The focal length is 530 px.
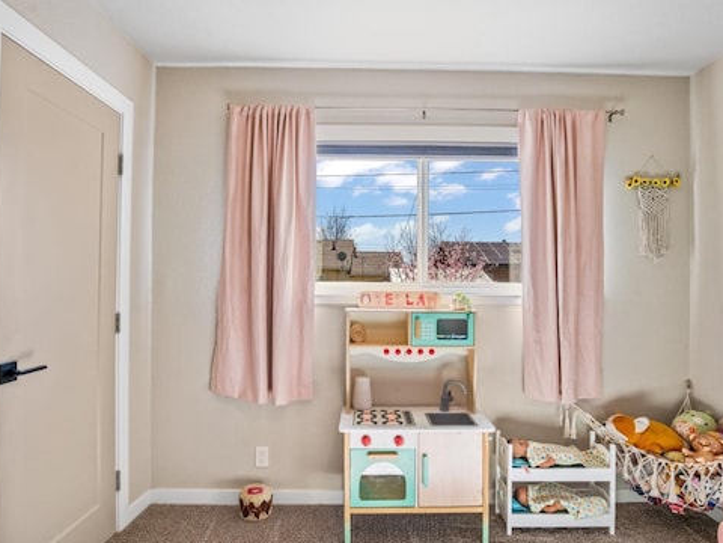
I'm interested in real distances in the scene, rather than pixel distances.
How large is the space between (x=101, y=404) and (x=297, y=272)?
1122 millimetres

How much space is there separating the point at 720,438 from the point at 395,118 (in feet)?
7.60

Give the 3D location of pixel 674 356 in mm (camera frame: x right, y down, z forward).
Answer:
(1780, 484, 2952)

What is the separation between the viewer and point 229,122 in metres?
2.91

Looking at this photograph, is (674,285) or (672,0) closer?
(672,0)

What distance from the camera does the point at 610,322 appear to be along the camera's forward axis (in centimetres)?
296

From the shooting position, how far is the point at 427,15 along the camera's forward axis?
2.38 metres

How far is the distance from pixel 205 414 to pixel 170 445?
0.26 metres

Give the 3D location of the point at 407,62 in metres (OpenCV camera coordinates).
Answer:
(0.25, -1.15, 2.90)

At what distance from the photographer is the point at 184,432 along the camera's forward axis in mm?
2981

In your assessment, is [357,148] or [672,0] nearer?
[672,0]

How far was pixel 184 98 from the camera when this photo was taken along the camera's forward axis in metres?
3.00

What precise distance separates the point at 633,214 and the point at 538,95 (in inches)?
34.1

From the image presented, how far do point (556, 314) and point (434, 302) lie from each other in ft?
2.20

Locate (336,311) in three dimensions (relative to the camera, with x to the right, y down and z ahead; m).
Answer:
(-0.14, 0.23, 2.99)

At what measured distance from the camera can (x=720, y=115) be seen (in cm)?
271

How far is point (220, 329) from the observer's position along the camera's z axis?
114 inches

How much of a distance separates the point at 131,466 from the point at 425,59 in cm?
265

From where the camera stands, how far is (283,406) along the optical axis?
2969 mm

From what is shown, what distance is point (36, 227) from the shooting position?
6.59 ft

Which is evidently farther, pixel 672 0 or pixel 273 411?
pixel 273 411
